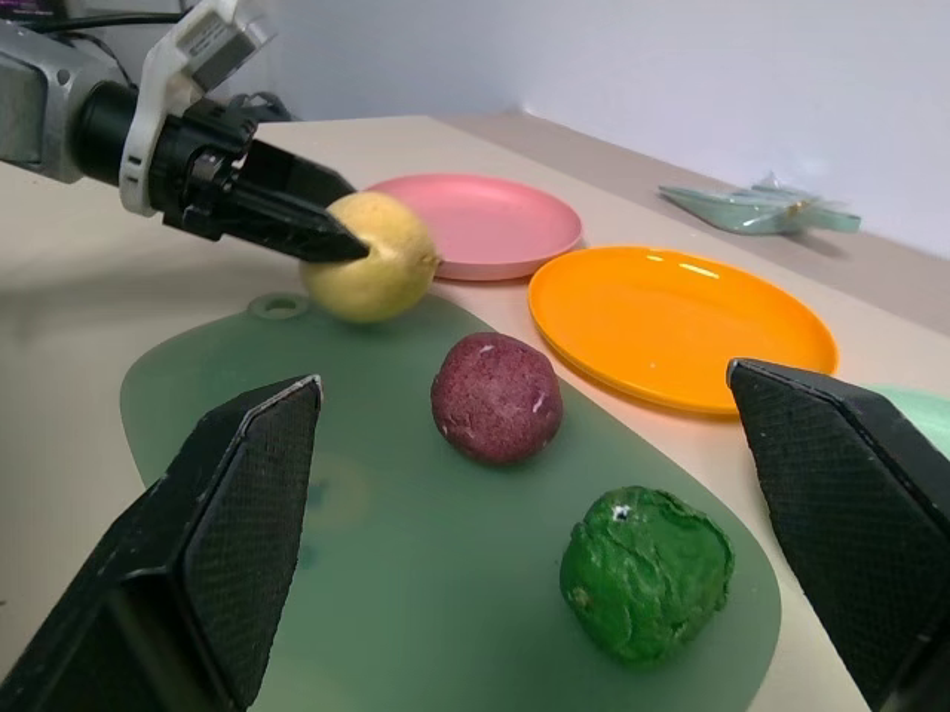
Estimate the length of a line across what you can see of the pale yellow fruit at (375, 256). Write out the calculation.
Actual size ≈ 7.0 cm
Opposite edges: (345, 320), (400, 203)
Size in the image = √((400 − 345)² + (320 − 203)²) = 129 px
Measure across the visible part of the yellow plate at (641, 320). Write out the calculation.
Actual size ≈ 19.1 cm
Opposite edges: (530, 289), (832, 373)
Size in the image = √((832 − 530)² + (373 − 289)²) = 313 px
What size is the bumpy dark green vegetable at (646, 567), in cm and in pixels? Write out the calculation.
Actual size ≈ 5.5 cm
Opposite edges: (587, 630), (699, 512)
Size in the image = √((699 − 587)² + (630 − 512)²) = 163 px
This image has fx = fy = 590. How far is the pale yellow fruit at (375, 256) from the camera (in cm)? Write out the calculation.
Distance from the camera = focal length × actual size ÷ size in the image = 590 × 7.0 ÷ 129 = 32.0 cm
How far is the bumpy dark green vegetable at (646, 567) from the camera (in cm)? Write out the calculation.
Distance from the camera = focal length × actual size ÷ size in the image = 590 × 5.5 ÷ 163 = 19.9 cm
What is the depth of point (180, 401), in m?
0.291
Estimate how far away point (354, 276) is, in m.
0.305
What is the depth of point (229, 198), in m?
0.274
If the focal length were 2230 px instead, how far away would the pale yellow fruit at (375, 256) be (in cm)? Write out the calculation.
Distance from the camera = focal length × actual size ÷ size in the image = 2230 × 7.0 ÷ 129 = 121.0 cm
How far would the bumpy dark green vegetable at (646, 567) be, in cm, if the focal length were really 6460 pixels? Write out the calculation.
Distance from the camera = focal length × actual size ÷ size in the image = 6460 × 5.5 ÷ 163 = 218.0 cm
